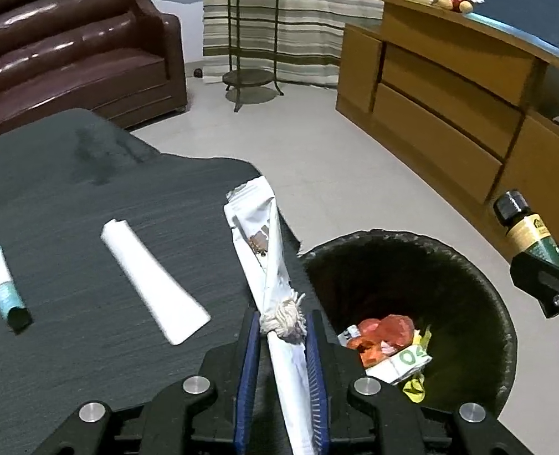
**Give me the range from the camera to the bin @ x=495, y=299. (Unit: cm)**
Roughly 27.1 cm.

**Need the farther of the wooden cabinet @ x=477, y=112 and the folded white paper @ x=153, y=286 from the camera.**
I'd go with the wooden cabinet.

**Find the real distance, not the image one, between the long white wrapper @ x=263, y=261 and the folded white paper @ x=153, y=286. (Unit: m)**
Around 0.071 m.

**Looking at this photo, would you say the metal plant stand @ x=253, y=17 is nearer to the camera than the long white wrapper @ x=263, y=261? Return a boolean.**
false

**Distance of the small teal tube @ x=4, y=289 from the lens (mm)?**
Looks like 148 mm.

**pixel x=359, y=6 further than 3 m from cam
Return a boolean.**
false

